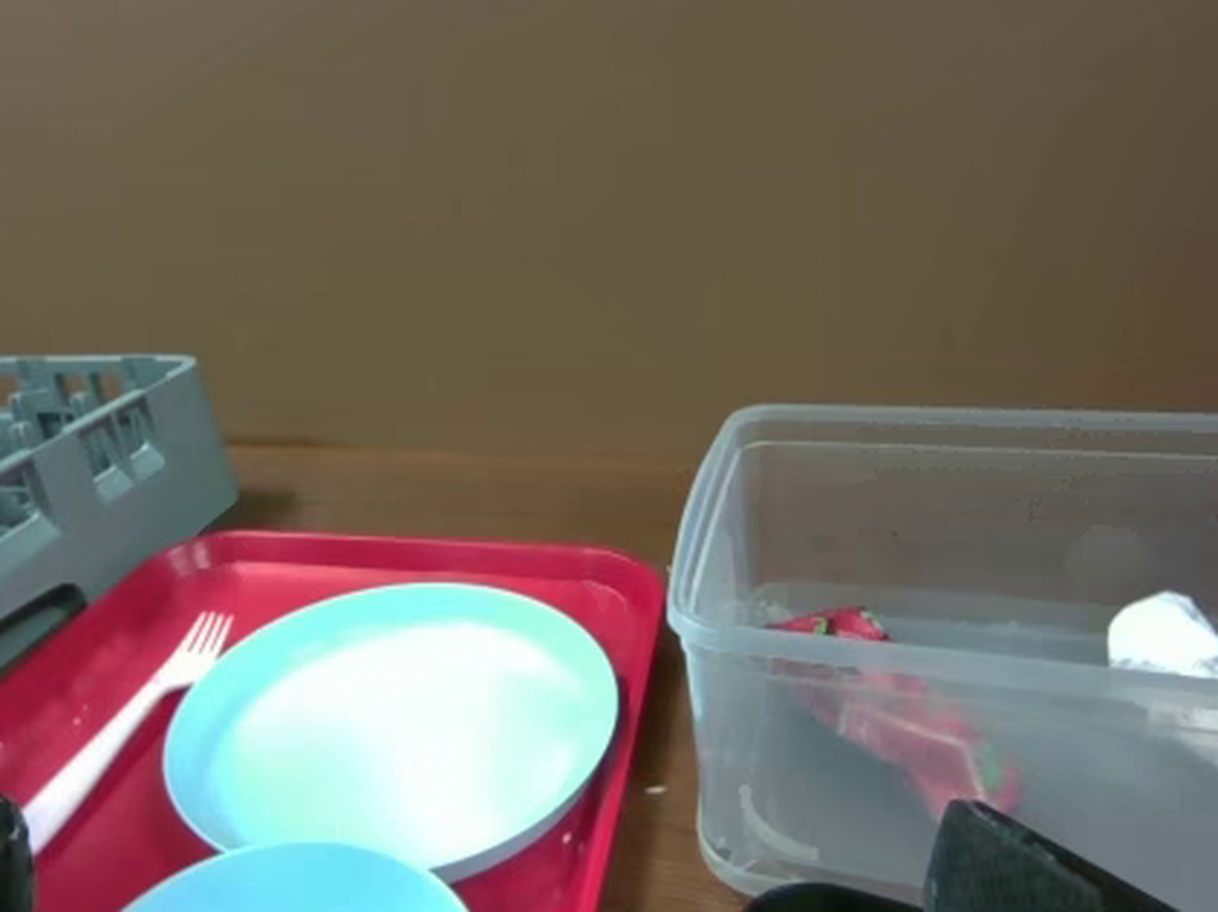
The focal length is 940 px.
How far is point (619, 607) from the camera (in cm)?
46.4
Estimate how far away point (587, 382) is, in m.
0.621
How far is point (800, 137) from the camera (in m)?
0.514
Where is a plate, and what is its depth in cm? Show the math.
Position in the image: (393, 728)
Opposite edges: (185, 697), (603, 751)
Apparent size = sqrt((603 - 185)^2 + (751 - 697)^2) = 421 px
Physical size ≈ 17.9 cm
Depth = focal length * physical size / apparent size = 940 * 17.9 / 421 = 40.0 cm
